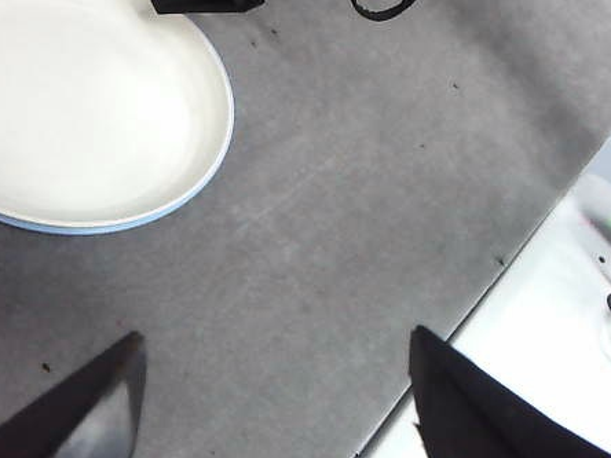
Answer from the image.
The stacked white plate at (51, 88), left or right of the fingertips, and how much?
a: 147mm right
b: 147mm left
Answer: b
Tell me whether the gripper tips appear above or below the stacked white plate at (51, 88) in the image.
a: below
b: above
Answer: a
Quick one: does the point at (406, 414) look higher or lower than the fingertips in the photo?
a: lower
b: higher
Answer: a
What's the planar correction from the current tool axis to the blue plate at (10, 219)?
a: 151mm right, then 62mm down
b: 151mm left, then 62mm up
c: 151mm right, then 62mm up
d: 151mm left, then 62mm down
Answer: d
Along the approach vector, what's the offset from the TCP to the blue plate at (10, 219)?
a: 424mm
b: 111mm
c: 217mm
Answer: c
